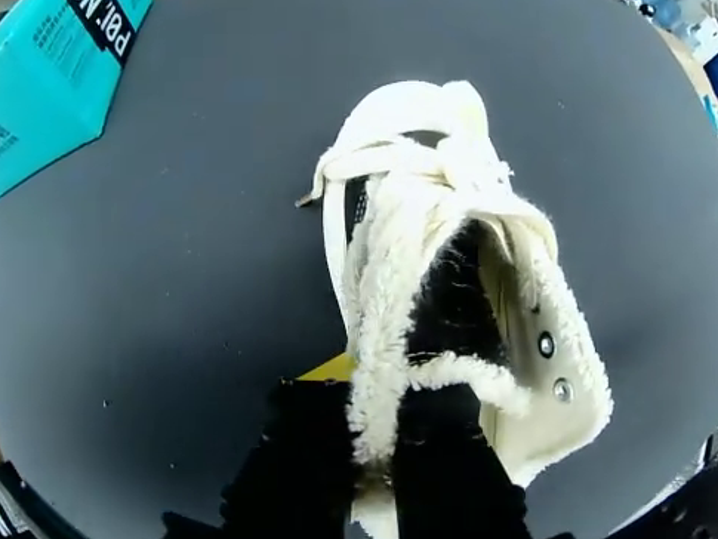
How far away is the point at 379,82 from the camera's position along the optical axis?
0.195m

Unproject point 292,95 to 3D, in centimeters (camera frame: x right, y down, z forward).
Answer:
(-4.9, -12.2, 19.4)

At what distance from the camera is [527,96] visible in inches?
7.65

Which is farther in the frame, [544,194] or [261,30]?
[261,30]

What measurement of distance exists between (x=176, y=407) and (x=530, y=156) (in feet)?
0.975

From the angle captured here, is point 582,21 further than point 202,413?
Yes

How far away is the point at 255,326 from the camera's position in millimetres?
174

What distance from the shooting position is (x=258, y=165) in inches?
7.36

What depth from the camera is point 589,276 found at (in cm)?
17.7

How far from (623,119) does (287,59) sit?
1.037 feet

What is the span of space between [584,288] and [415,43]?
0.228 metres

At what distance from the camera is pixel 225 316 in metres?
0.175

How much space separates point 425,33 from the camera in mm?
203

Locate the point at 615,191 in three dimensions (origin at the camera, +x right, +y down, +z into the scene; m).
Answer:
(0.206, -0.057, 0.184)

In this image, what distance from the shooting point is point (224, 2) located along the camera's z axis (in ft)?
0.705

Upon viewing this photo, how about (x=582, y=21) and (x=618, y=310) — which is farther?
(x=582, y=21)

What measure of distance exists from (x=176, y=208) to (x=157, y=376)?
11.5cm
